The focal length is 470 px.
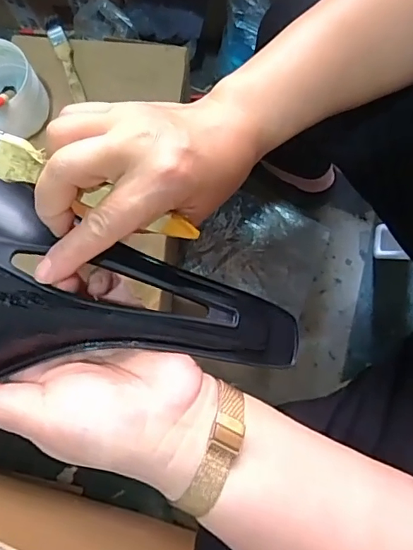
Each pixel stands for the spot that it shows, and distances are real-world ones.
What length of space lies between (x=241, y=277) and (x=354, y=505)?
0.54 m

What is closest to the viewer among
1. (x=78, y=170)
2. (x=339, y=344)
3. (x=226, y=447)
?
(x=78, y=170)

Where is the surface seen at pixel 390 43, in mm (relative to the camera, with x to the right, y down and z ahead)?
(120, -152, 288)

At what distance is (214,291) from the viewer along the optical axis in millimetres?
299

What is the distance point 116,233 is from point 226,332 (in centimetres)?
9.4

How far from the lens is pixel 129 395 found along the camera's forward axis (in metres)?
0.26

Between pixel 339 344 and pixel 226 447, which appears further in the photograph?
pixel 339 344

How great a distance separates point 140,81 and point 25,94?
16.3cm

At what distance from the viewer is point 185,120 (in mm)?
257

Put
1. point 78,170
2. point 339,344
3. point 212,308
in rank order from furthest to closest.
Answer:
point 339,344
point 212,308
point 78,170

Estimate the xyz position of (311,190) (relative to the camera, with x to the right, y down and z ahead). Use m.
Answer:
(0.168, -0.141, 0.753)

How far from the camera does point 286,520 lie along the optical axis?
10.31 inches

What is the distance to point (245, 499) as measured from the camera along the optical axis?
0.26 meters

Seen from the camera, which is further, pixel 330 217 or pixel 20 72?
pixel 330 217

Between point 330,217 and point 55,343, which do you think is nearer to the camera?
point 55,343

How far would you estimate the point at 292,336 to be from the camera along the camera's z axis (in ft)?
0.98

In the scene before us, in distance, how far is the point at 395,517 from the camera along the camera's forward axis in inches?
10.97

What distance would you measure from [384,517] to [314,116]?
22.4 cm

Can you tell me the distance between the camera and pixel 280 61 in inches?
11.18

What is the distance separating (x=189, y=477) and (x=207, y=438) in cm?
1.9

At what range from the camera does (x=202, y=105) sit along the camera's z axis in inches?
10.80

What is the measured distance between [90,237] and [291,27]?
0.655 ft

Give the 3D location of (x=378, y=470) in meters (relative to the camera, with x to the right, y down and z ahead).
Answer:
(0.099, 0.108, 0.313)
